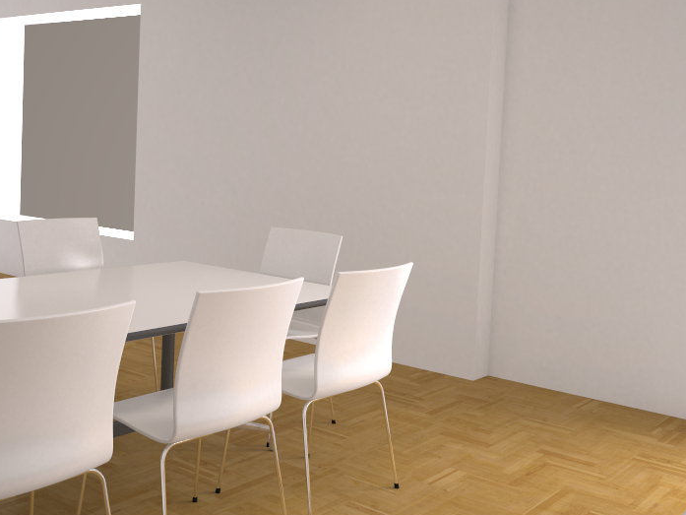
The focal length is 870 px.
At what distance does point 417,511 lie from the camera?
3.39m

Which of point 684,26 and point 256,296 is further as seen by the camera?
point 684,26

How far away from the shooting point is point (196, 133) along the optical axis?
665 cm

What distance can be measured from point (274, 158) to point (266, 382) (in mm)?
3454

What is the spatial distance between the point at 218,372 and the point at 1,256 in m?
6.43

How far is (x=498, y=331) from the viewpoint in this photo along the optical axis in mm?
5391

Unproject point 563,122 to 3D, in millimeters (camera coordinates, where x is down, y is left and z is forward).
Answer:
(-781, -1276, 5024)

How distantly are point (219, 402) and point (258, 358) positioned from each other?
0.20 meters

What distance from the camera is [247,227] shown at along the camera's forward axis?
20.9ft

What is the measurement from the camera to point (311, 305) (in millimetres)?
3633

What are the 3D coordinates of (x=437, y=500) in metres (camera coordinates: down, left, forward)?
(0.95, -0.37, 3.50)

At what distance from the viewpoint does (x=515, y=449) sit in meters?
4.14

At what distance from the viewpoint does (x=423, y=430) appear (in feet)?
14.2

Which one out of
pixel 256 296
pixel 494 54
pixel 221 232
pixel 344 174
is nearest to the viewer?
pixel 256 296

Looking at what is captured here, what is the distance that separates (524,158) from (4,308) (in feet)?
10.4

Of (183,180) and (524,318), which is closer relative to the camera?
(524,318)

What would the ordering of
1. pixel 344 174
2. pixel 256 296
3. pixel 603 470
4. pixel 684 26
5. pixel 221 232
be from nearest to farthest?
1. pixel 256 296
2. pixel 603 470
3. pixel 684 26
4. pixel 344 174
5. pixel 221 232

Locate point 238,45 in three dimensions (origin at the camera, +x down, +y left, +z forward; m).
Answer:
(-1.55, 0.77, 6.31)

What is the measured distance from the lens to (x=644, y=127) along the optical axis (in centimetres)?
474

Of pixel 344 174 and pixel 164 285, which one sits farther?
pixel 344 174

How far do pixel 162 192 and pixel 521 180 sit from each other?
120 inches

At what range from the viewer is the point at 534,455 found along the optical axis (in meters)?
4.07

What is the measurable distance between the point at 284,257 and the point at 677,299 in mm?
2112
